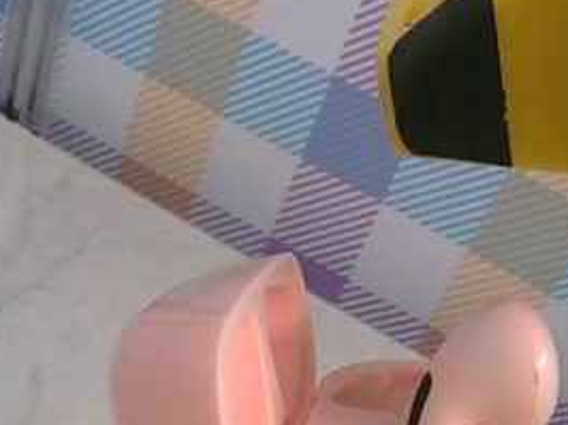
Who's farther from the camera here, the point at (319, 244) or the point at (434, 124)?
the point at (319, 244)
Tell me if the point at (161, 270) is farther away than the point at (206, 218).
no
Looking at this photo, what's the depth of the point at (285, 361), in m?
0.099 m
